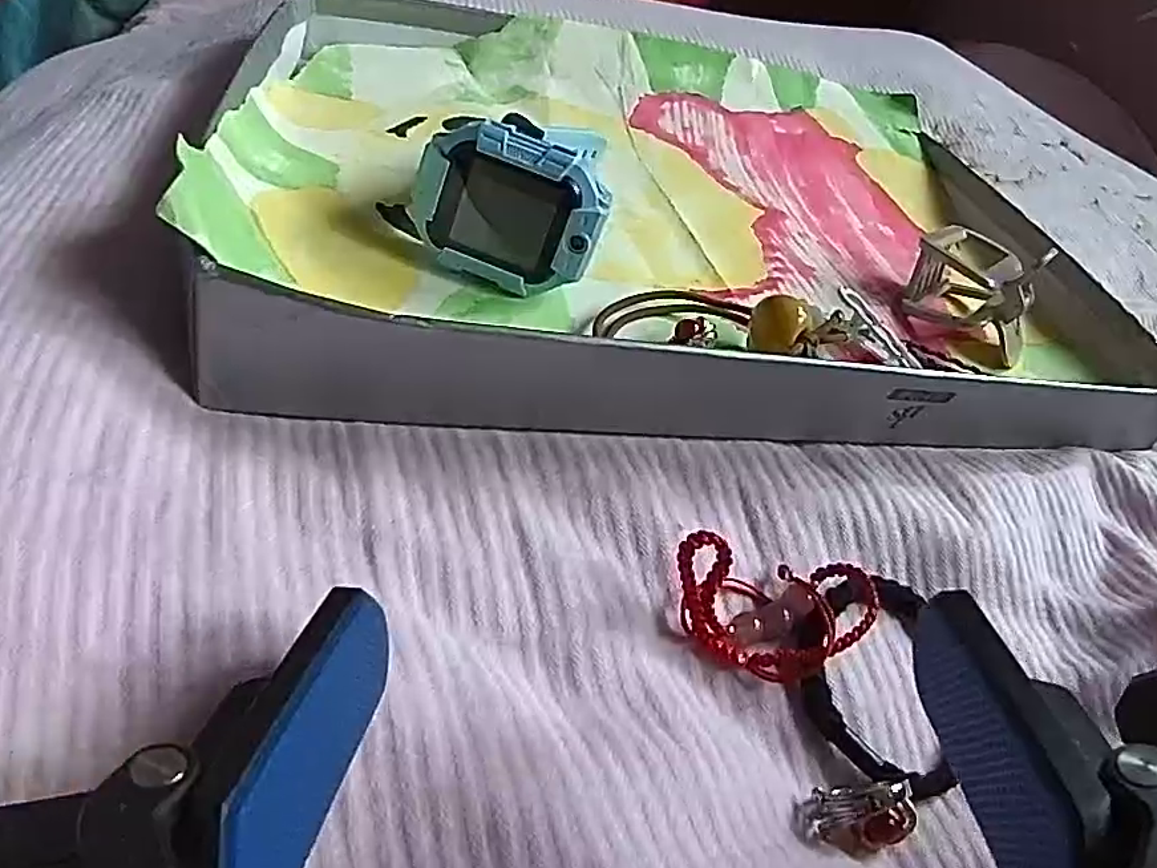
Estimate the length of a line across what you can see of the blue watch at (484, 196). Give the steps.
True size ≈ 5.5 cm
Opposite edges: (416, 179), (605, 226)
Apparent size = √((605 - 416)² + (226 - 179)²) = 195 px
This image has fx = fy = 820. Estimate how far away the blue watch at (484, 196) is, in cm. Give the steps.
Depth = focal length · true size / apparent size = 820 · 5.5 / 195 = 23.1 cm
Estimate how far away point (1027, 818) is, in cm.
7.1
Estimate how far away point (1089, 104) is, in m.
1.135
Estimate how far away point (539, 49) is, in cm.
36.2
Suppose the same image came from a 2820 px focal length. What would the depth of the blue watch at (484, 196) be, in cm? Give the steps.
Depth = focal length · true size / apparent size = 2820 · 5.5 / 195 = 79.5 cm
